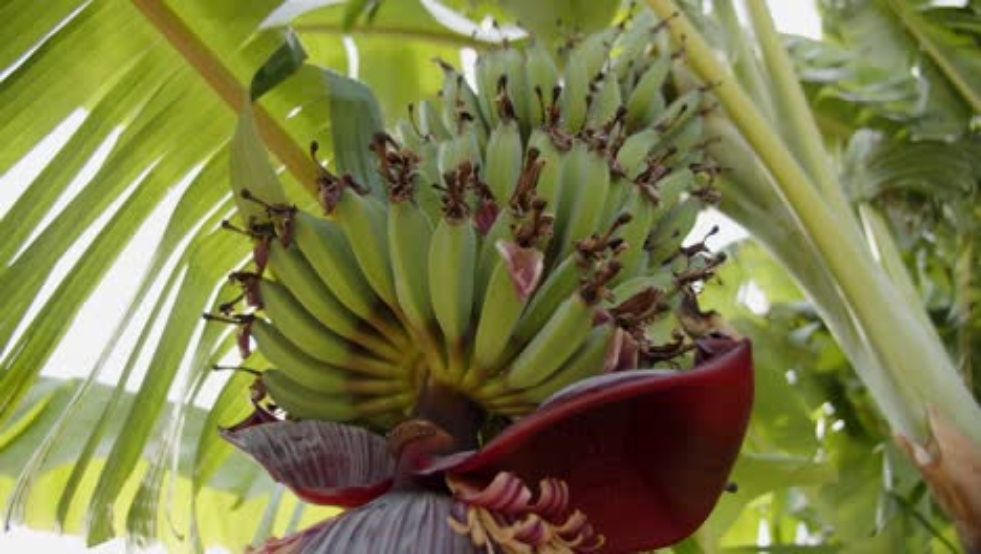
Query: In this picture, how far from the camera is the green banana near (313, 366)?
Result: That's 120.6 cm.
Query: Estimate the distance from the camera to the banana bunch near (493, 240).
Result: Its depth is about 116.1 cm.
